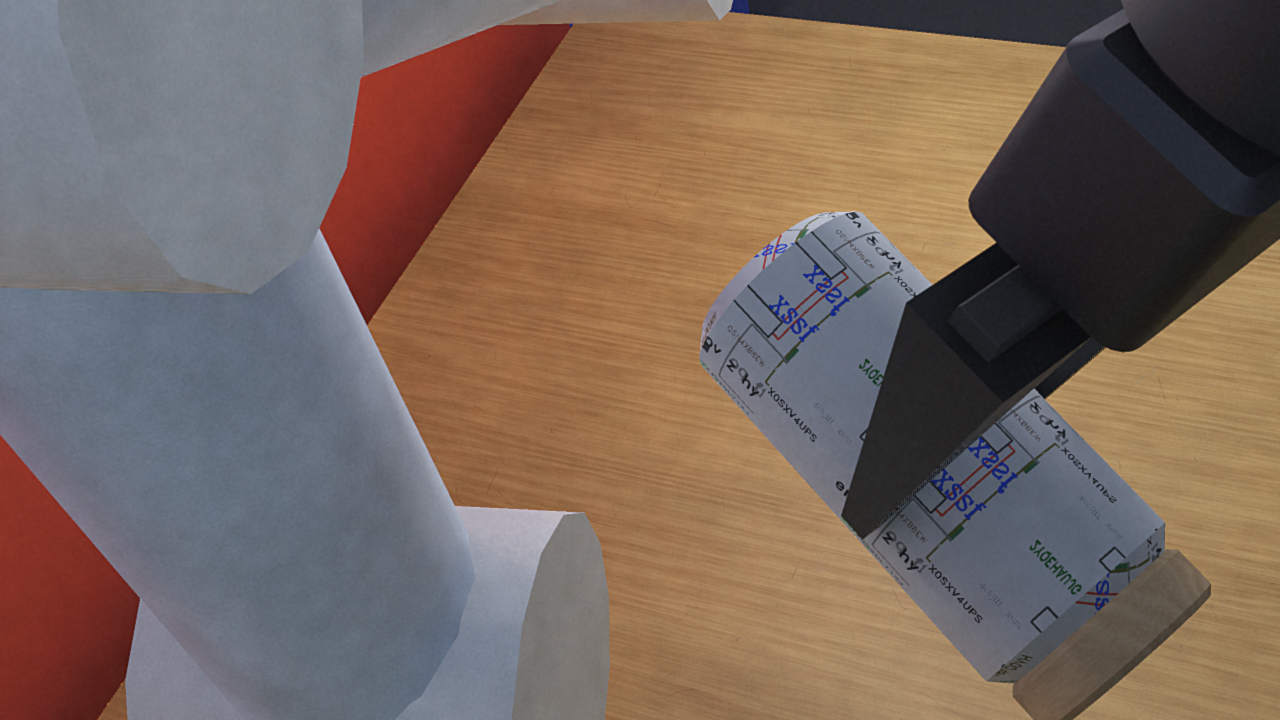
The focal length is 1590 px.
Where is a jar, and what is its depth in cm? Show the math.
Position in the image: (989, 524)
Opposite edges: (760, 252), (1134, 667)
Size in the image = √((1134 − 760)² + (667 − 252)²) = 559 px
Actual size ≈ 13.7 cm
Distance = focal length × actual size / size in the image = 1590 × 13.7 / 559 = 39.0 cm
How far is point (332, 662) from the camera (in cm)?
40.3
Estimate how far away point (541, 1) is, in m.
0.507
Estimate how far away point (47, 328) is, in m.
0.291
